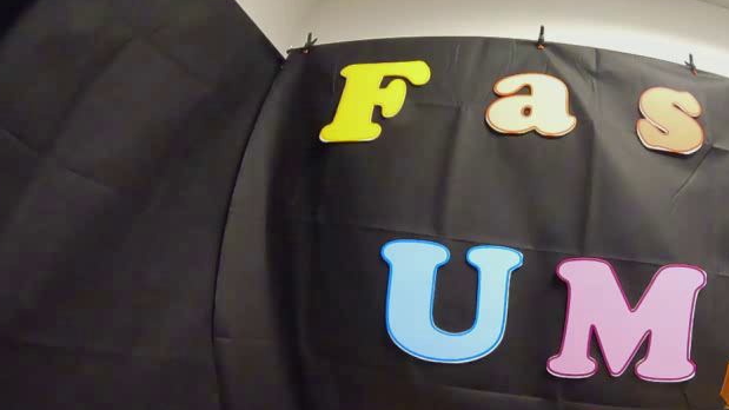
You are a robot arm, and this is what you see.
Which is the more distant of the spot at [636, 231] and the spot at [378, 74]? the spot at [378, 74]
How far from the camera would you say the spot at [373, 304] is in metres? 0.824 meters
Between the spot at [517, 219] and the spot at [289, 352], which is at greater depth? the spot at [289, 352]
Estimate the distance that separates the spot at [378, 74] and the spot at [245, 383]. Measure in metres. 0.991 meters
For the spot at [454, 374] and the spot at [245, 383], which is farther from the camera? the spot at [245, 383]
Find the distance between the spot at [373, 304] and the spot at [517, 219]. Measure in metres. 0.385 meters
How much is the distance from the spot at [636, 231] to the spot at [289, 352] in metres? 0.879 meters
